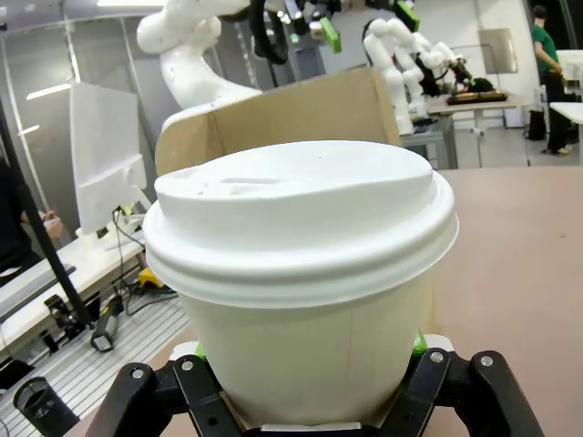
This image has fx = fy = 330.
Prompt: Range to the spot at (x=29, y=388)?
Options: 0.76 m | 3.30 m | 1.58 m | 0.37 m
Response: 0.37 m

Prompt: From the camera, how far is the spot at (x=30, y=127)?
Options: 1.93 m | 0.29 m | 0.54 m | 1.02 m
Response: 1.93 m

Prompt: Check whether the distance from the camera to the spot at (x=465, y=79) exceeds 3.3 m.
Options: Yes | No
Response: No

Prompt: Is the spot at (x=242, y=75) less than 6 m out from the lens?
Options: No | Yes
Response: Yes

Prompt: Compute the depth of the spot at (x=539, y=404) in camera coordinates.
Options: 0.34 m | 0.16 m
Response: 0.16 m

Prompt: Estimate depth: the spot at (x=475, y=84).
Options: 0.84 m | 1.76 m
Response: 1.76 m

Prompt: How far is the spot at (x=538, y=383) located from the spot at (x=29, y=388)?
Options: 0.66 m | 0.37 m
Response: 0.66 m

